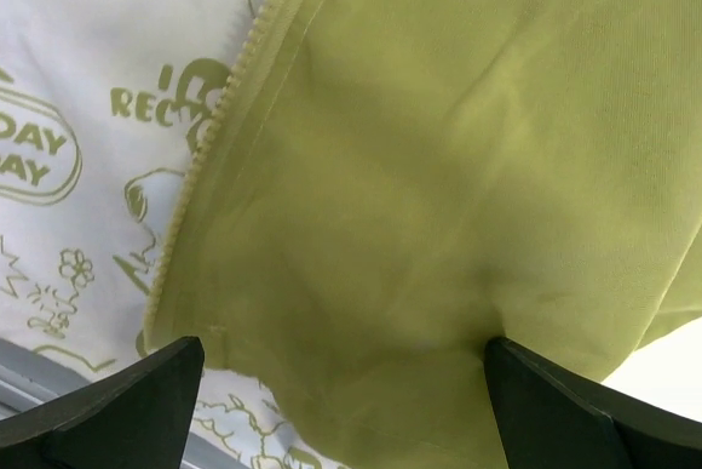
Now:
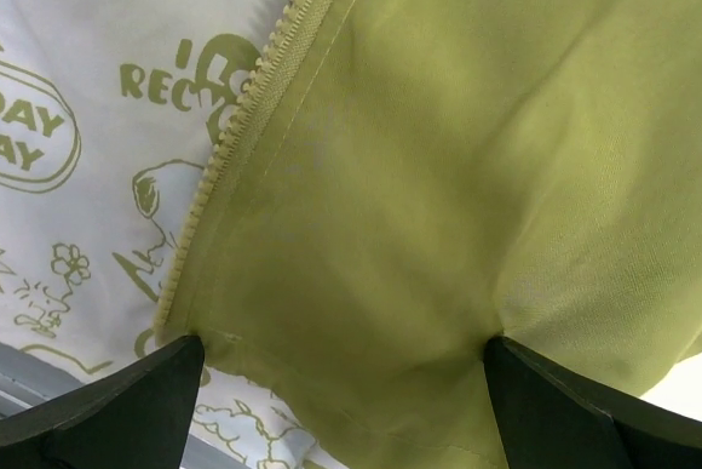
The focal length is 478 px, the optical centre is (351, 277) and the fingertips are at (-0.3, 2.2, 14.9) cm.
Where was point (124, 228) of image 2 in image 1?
[120, 232]
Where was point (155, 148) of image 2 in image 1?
[142, 160]
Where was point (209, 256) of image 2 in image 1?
[194, 253]
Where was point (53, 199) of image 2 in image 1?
[59, 209]
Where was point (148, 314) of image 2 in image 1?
[142, 311]
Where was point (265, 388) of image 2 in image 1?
[252, 378]
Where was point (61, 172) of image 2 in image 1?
[65, 186]
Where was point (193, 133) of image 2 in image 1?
[174, 145]
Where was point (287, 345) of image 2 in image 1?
[274, 339]
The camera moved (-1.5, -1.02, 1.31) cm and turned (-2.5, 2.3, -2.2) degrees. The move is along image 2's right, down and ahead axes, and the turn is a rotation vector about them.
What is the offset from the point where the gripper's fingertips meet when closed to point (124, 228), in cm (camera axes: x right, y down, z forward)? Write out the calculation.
In image 1: (120, 232)
Lens distortion: small
Without the rotation = (120, 232) rotated by (2.5, -2.3, 2.2) degrees = (97, 200)
Disparity in y = 200 - 228 = -28 px
Pixels from centre = 200 - 277 = -77 px
Depth = (focal length × move down - pixels from centre × move ahead) / disparity = (478 × (-1.02) - (-77) × 1.31) / (-28) = (-487.56 - (-100.87)) / (-28) = -386.69 / (-28) = 13.8 cm
Right of the camera = (x - centre x) × depth / focal length = (124 - 351) × 13.8 / 478 = -6.6 cm
Down from the camera = (y - centre y) × depth / focal length = (228 - 277) × 13.8 / 478 = -1.4 cm
From the fingertips = (right, down, depth) - fingertips = (-6.6, -1.4, 13.8) - (-0.3, 2.2, 14.9) = (-6.3, -3.6, -1.1) cm
Would the fingertips close on that exact spot? no
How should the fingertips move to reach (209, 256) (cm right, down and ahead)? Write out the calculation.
In image 1: (194, 253)
Lens distortion: small
Without the rotation = (194, 253) rotated by (2.5, -2.3, 2.2) degrees = (173, 225)
Disparity in x = 173 - 209 = -36 px
Pixels from centre = 173 - 351 = -178 px
Depth = (focal length × move right - pixels from centre × move ahead) / disparity = (478 × (-1.5) - (-178) × 1.31) / (-36) = (-717 - (-233.18)) / (-36) = -483.82 / (-36) = 13.4 cm
Right of the camera = (x - centre x) × depth / focal length = (209 - 351) × 13.4 / 478 = -4.0 cm
Down from the camera = (y - centre y) × depth / focal length = (256 - 277) × 13.4 / 478 = -0.6 cm
From the fingertips = (right, down, depth) - fingertips = (-4.0, -0.6, 13.4) - (-0.3, 2.2, 14.9) = (-3.7, -2.8, -1.5) cm
Would the fingertips close on that exact spot? no
